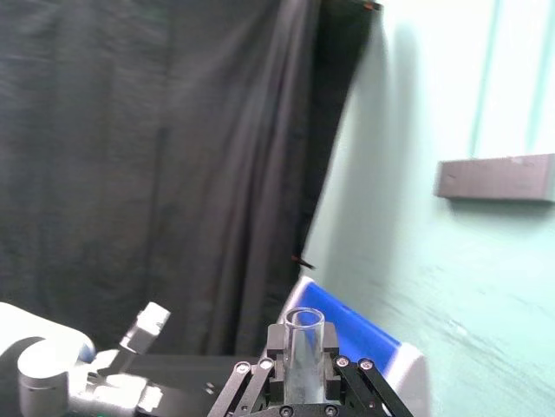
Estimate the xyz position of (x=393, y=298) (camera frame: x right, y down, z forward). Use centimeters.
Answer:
(31.8, 23.8, 96.3)

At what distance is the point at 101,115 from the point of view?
3.871ft

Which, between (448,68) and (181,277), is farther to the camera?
(181,277)

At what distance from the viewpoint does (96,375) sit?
406 mm

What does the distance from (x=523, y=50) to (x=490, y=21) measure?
13.9 cm

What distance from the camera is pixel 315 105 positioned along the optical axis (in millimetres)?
1237

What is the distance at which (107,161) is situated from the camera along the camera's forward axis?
1.198m

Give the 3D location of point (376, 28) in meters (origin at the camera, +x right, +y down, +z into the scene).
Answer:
(0.356, -0.689, 1.257)

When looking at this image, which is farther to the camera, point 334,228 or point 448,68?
point 334,228

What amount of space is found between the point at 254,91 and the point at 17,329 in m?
0.998

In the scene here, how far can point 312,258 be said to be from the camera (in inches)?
58.52

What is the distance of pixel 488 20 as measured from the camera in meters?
0.789

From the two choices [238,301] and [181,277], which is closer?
[238,301]

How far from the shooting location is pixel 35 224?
1186 millimetres

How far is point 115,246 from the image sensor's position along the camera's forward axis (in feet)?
4.033

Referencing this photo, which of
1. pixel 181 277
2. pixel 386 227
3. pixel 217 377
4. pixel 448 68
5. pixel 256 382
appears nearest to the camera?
pixel 256 382

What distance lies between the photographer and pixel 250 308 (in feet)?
3.233

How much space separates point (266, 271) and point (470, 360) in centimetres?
53.7

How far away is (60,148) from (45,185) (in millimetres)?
140

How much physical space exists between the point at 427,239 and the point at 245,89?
80.0cm

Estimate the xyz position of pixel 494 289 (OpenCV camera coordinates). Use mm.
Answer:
(431, 152, 682)

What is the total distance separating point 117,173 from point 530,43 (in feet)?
4.004

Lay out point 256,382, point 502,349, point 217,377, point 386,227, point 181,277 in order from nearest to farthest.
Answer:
1. point 256,382
2. point 502,349
3. point 217,377
4. point 386,227
5. point 181,277
